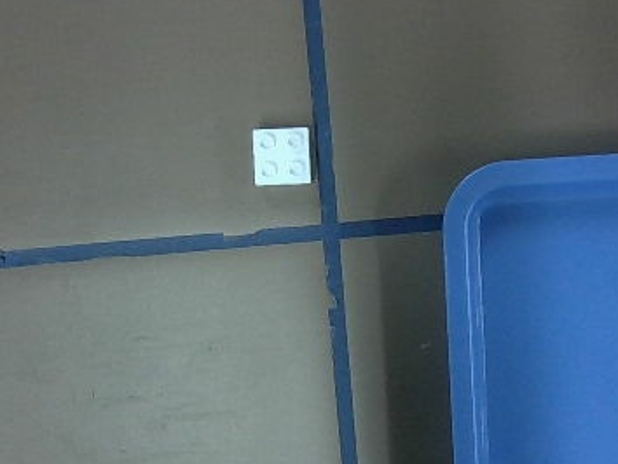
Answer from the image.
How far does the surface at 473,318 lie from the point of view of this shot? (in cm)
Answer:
It's 47 cm away.
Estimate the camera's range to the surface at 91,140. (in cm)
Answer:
Estimated at 48 cm.
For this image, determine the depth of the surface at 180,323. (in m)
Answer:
The camera is 0.49 m from the surface at 180,323.
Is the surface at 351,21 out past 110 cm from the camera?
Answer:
No
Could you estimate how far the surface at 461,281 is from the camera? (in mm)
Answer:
Maybe 452 mm.
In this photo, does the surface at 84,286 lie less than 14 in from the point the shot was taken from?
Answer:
No
